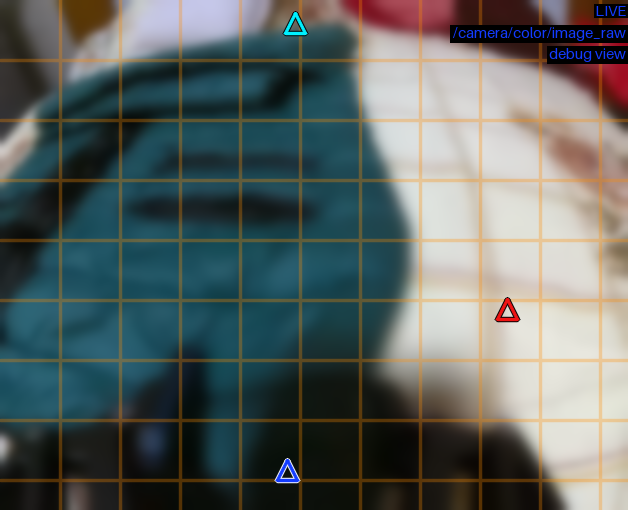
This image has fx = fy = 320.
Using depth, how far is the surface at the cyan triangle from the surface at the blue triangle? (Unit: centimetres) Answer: 100.5
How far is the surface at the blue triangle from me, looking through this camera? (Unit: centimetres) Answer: 8.0
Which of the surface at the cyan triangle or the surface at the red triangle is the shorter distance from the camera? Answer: surface at the red triangle
